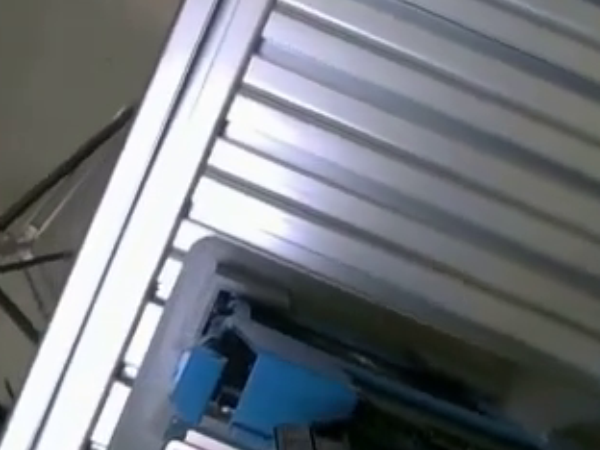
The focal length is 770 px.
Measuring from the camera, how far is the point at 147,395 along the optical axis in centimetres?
33.6

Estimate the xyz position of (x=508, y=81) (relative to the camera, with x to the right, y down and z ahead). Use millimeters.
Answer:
(94, -65, 351)

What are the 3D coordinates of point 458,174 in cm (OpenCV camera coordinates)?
(7.1, -2.3, 35.1)

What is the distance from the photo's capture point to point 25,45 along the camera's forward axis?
1.11 m

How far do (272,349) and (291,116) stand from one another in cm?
17.2

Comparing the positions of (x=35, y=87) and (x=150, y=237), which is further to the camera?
(x=35, y=87)

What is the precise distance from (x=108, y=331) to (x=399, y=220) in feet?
0.47

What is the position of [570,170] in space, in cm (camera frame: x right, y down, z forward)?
(12.2, -2.5, 35.3)

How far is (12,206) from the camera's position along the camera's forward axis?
1.06 meters

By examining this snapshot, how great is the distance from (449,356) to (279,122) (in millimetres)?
131

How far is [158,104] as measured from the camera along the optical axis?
34.7 cm

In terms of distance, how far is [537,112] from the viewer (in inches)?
13.84

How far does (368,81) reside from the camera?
1.152 feet

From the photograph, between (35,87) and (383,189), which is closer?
(383,189)

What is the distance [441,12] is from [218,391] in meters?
0.23

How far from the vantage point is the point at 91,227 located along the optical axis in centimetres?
34.5

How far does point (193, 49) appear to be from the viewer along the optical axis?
1.142 feet

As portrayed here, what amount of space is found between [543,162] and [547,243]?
0.04 metres

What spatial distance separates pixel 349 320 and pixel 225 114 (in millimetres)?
110

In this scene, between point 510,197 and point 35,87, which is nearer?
point 510,197

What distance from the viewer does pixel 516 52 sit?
351 mm
